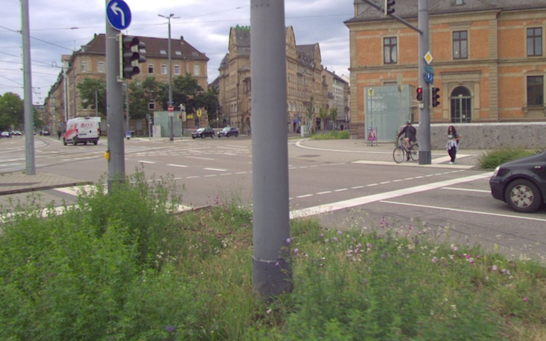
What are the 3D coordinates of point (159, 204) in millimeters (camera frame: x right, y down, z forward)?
(-2108, 608, 9208)

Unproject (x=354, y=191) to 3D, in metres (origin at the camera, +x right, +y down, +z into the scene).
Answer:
(1.91, 0.46, 11.12)

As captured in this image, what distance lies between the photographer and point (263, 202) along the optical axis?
30.6 feet

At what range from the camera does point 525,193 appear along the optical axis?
764 cm

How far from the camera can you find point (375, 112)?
116 ft

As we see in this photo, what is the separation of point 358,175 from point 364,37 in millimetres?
31422

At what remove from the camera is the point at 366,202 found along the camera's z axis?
30.1 ft

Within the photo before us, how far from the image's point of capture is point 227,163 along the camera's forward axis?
76.0ft

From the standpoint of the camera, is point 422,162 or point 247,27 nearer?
point 247,27

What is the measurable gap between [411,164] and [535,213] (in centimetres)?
1278

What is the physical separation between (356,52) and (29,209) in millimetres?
38583

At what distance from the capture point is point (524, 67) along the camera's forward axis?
3936 cm

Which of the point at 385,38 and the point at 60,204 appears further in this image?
the point at 385,38

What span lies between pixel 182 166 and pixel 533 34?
126 ft

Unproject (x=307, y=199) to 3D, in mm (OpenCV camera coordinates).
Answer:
(702, 552, 9640)

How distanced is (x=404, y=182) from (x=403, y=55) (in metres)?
32.9

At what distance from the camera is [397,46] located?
140ft

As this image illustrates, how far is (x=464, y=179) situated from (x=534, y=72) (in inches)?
1251

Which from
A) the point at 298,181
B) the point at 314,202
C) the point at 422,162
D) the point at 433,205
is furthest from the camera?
the point at 422,162

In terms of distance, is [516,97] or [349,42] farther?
[349,42]

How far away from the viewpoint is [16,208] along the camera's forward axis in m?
9.30

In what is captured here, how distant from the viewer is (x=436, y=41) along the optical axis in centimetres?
4089

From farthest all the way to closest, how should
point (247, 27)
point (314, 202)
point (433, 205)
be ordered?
point (314, 202) → point (433, 205) → point (247, 27)
